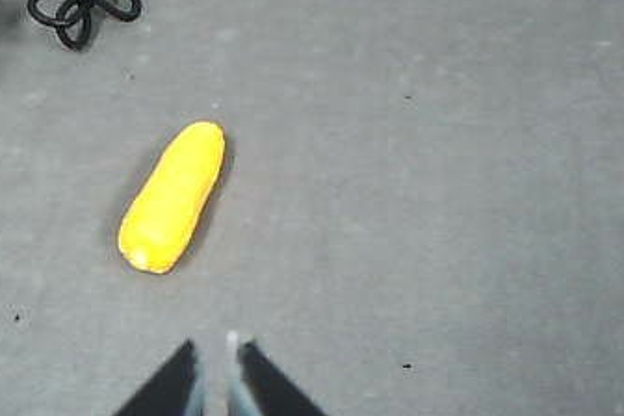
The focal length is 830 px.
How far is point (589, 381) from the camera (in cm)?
50.5
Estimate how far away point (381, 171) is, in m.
0.616
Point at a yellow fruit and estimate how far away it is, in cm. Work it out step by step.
Position in the image: (175, 195)
Edge pixels: (144, 180), (206, 211)
Span in the image = sqrt((206 - 144)**2 + (211 - 180)**2) = 69 px
Real span ~ 4.7 cm
Depth = focal length * real span / span in the image = 830 * 4.7 / 69 = 56.5 cm
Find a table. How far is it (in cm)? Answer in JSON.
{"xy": [507, 127], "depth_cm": 64.3}
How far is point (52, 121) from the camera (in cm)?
65.0
